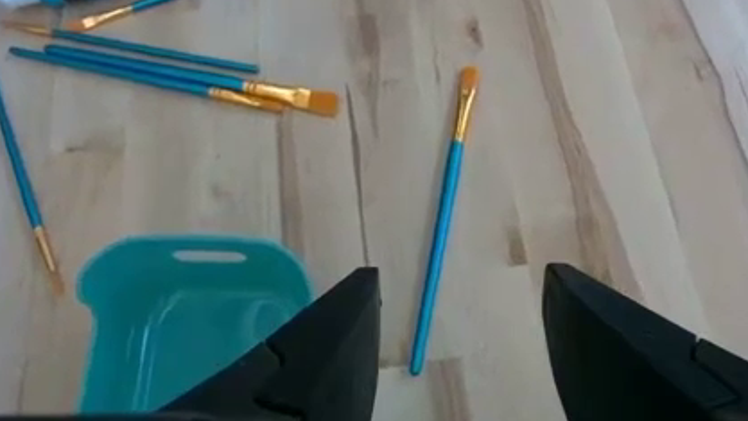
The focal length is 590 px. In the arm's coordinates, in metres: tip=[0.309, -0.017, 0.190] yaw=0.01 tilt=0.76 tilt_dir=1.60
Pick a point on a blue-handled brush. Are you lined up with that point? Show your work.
Blue-handled brush: pixel (467, 85)
Where the gripper would land if lowered vertically: (447, 392)
Error right in the image ≈ 0.014 m
Error up in the image ≈ 0.178 m
Image right, in the arm's axes = (cos(yaw), sin(yaw)) = (cos(0.01), sin(0.01)) = (1.000, 0.010)
Image up, in the arm's axes = (-sin(yaw), cos(yaw)) = (-0.010, 1.000)
Move = error right · image right + error up · image up = 0.014 · (1.000, 0.010) + 0.178 · (-0.010, 1.000) = (0.012, 0.178) m
Target = tip + move = (0.309, -0.017) + (0.012, 0.178) = (0.321, 0.161) m
Distance to move = √(0.012² + 0.178²) = 0.178 m
Lined up (within 0.02 m)? 0.178 ≥ 0.02, so no
